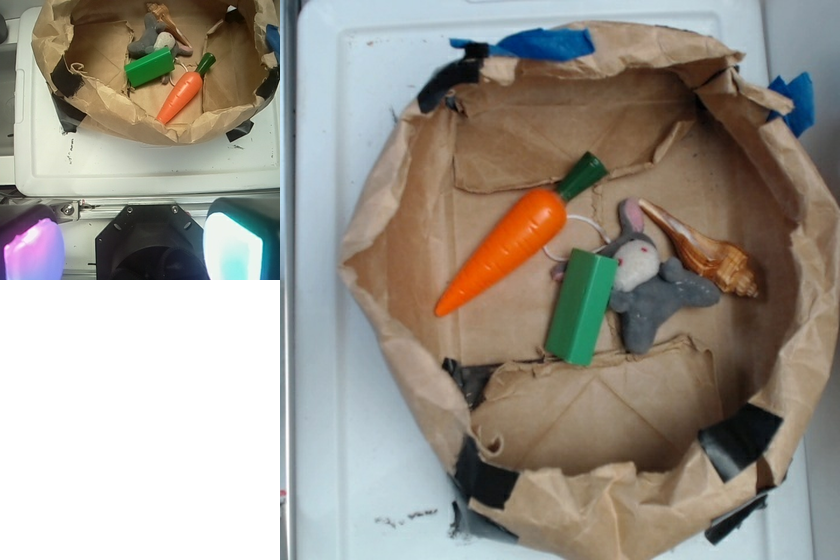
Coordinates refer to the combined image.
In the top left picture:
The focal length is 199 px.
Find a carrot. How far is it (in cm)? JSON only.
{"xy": [181, 95], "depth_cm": 26.0}
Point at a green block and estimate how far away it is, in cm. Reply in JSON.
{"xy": [150, 66], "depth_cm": 25.3}
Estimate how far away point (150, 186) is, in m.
0.28
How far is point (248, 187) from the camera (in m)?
0.27
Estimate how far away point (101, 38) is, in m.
0.29
